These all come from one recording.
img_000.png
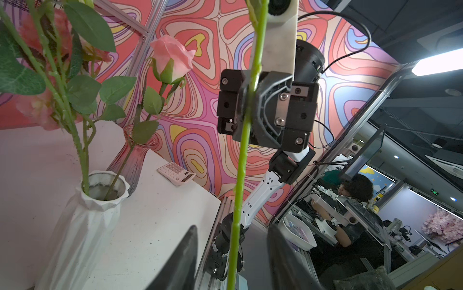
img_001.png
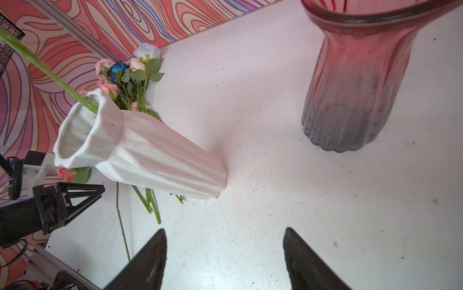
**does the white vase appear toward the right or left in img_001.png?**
left

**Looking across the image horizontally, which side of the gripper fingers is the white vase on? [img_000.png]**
left

